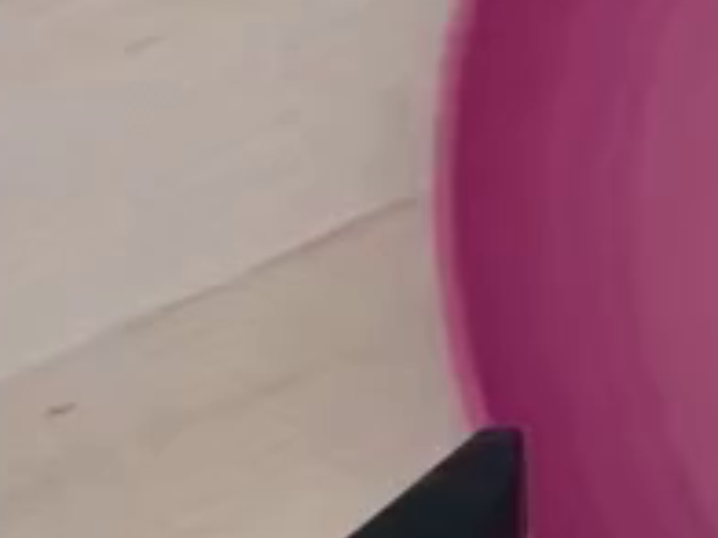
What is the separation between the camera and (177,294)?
0.684ft

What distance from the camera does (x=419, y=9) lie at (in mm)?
224

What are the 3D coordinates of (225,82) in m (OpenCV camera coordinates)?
(-0.023, -0.034, 0.224)

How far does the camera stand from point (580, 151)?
194 mm

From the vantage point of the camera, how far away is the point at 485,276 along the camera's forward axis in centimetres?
18.4

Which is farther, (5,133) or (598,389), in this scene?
(5,133)

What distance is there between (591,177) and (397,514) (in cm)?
11.6

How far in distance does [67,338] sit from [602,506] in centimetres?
9.4

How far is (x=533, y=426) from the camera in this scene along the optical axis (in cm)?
17.6

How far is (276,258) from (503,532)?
121mm

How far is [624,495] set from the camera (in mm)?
173

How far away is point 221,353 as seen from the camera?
20.3 centimetres

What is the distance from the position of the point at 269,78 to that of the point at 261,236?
0.105 feet

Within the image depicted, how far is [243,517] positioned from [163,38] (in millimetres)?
93

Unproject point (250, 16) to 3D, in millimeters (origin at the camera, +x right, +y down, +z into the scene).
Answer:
(-19, -47, 229)

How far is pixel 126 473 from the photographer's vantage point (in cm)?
19.7

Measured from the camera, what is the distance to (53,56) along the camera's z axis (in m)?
0.232

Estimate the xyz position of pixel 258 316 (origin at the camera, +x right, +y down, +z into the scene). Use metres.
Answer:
(-0.016, 0.008, 0.204)

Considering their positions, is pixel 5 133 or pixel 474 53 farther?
pixel 5 133
